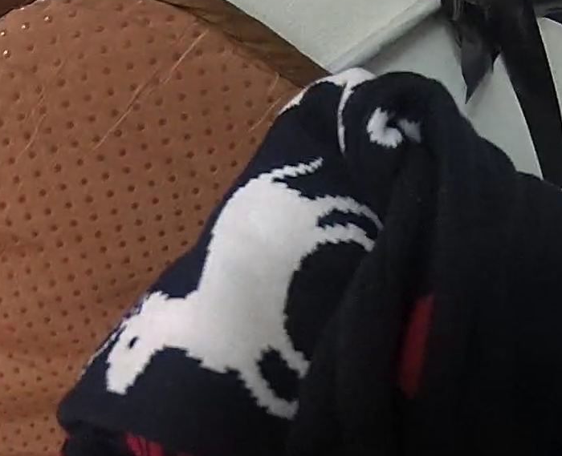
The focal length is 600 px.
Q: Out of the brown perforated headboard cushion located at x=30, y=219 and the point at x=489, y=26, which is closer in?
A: The brown perforated headboard cushion located at x=30, y=219
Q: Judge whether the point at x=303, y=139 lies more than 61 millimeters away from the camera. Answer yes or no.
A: Yes
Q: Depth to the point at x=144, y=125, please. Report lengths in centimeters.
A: 17.0 centimeters
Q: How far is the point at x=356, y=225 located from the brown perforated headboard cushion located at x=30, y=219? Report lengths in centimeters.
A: 11.0 centimeters
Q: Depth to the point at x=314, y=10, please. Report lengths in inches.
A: 7.3 inches
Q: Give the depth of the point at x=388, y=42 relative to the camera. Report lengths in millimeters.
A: 200 millimeters
